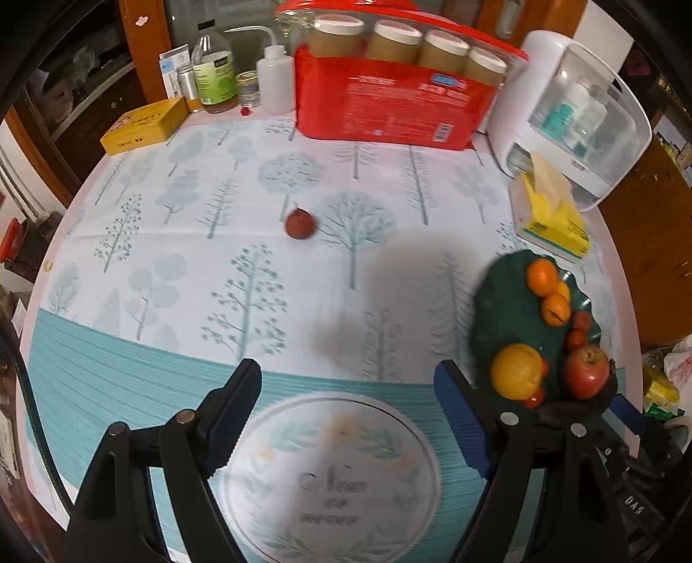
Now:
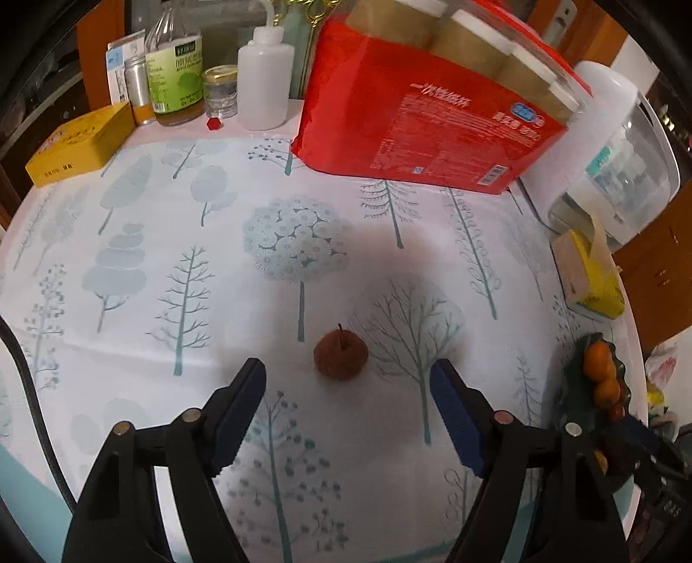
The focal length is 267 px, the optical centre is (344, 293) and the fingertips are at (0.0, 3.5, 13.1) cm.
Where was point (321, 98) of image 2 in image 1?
[303, 94]
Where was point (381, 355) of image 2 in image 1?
[327, 231]
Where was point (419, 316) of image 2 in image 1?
[359, 214]
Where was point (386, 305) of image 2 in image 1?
[336, 206]
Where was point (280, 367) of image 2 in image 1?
[266, 232]
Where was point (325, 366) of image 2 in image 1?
[290, 230]
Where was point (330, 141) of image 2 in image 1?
[313, 119]
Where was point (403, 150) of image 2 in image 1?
[361, 119]
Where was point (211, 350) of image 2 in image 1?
[231, 226]
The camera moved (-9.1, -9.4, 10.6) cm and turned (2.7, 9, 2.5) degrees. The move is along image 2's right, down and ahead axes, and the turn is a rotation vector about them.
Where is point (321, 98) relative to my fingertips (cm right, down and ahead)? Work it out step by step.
Same point in image 1: (303, 94)
Lens distortion: too large to triangulate
Depth ≈ 16.5 cm
Right of the camera ≈ -1.7 cm
Down from the camera ≈ -15.0 cm
Offset = (right, down, depth) - fingertips = (-1.7, -15.0, 16.5) - (0.0, 3.5, 13.1) = (-1.7, -18.5, 3.4) cm
Is that point where the fingertips would close? no
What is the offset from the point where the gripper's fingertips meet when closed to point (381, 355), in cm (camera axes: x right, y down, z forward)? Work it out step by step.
Same point in image 1: (327, 231)
Lens distortion: small
With the camera's turn undone = (327, 231) rotated by (-2.7, -9, -2.5) degrees = (282, 245)
Disparity in y = 245 - 355 = -110 px
Pixels from centre = 245 - 293 = -48 px
Depth = (focal length * move down - pixels from centre * move ahead) / disparity = (267 * (-9.4) - (-48) * 10.6) / (-110) = (-2509.8 - (-508.8)) / (-110) = -2001 / (-110) = 18.2 cm
Right of the camera = (x - centre x) * depth / focal length = (381 - 344) * 18.2 / 267 = 2.5 cm
Down from the camera = (y - centre y) * depth / focal length = (355 - 293) * 18.2 / 267 = 4.2 cm
Offset = (right, down, depth) - fingertips = (2.5, 4.2, 18.2) - (0.0, 3.5, 13.1) = (2.5, 0.7, 5.1) cm
Is that point where the fingertips would close? no
